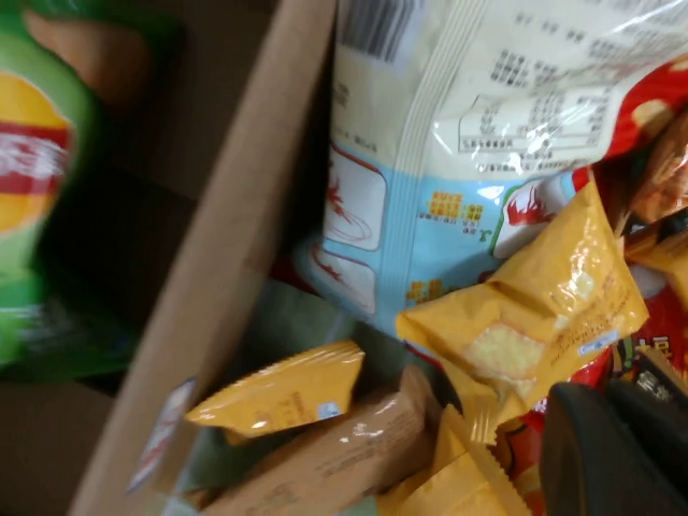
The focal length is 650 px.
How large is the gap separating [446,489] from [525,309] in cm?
10.5

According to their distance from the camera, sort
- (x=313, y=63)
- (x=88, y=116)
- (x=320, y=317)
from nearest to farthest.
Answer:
(x=313, y=63) < (x=88, y=116) < (x=320, y=317)

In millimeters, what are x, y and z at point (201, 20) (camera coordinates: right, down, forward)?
(-56, -99, 264)

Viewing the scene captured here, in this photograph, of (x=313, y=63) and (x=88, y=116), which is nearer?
(x=313, y=63)

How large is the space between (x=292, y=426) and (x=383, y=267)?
89 mm

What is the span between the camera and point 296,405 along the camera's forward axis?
10.25 inches

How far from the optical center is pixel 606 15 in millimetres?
165

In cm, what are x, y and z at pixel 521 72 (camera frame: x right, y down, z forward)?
(4.9, -5.3, 17.8)

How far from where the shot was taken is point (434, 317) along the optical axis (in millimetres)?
200

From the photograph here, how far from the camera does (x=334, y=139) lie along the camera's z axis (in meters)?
0.204

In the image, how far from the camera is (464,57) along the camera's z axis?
174 millimetres

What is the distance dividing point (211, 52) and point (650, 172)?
0.173 metres

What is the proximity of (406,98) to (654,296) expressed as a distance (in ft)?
0.471

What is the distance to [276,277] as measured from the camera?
29.8 cm

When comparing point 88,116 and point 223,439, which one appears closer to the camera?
point 88,116

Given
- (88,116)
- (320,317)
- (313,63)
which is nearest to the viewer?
(313,63)

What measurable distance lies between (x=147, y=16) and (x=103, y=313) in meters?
0.118

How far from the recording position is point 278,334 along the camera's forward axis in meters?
0.306

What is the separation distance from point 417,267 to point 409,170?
1.39 inches

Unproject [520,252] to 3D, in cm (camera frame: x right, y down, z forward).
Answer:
(5.7, -0.5, 20.5)

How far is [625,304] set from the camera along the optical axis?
0.673 feet

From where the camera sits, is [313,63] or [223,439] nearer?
[313,63]

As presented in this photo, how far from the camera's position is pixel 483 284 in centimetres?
20.6
